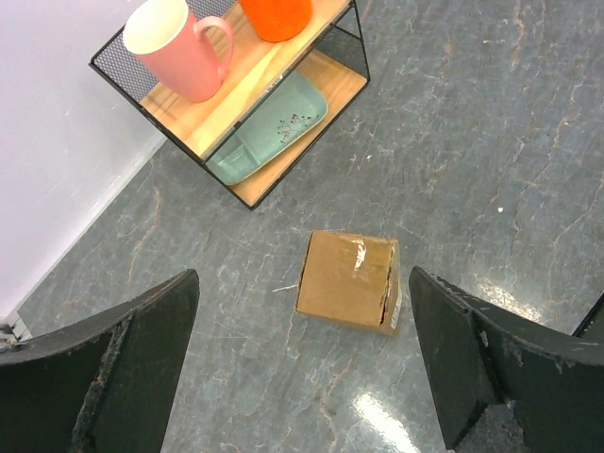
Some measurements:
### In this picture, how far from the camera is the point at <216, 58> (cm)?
About 45.7 centimeters.

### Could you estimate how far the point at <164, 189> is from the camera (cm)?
About 67.3 centimeters.

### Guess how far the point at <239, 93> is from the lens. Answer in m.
About 0.474 meters.

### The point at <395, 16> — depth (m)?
About 0.653 meters.

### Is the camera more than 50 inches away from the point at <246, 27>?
No.

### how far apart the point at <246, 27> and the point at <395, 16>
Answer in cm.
About 29.9 centimeters.

